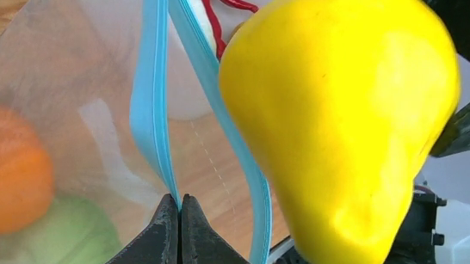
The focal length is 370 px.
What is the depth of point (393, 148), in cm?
8.8
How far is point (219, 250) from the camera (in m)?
0.091
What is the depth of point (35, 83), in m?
0.375
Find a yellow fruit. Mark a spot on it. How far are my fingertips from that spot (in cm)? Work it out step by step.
Where the fingertips would meet: at (180, 203), depth ~ 14.9 cm
Yellow fruit: at (337, 75), depth ~ 8.9 cm
Forward = object depth - fingertip depth = 8.9 - 14.9 = -6.0 cm
Right of the fingertips ~ 3.8 cm
Down from the fingertips ~ -3.8 cm
Straight-line distance = sqrt(forward**2 + right**2 + down**2) = sqrt((-6.0)**2 + 3.8**2 + (-3.8)**2) = 8.1 cm
